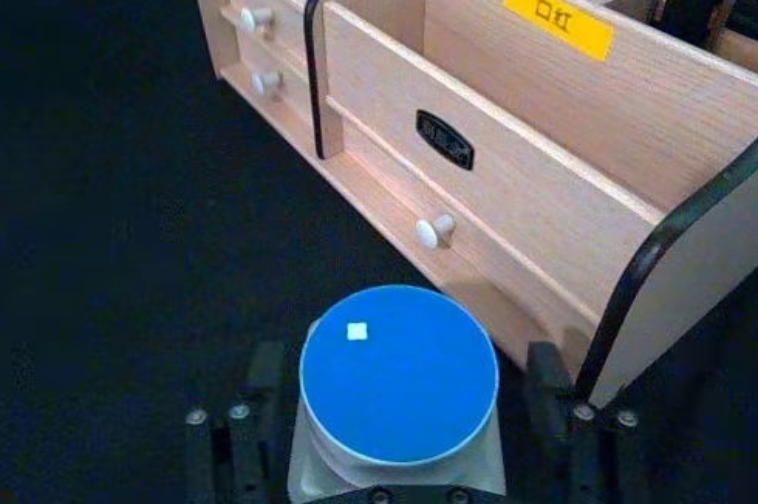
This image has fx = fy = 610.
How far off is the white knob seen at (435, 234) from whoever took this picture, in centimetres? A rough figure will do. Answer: Approx. 24 cm
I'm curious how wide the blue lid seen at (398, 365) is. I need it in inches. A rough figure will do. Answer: Approx. 2 in
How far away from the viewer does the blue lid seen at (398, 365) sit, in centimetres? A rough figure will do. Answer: Approx. 16 cm
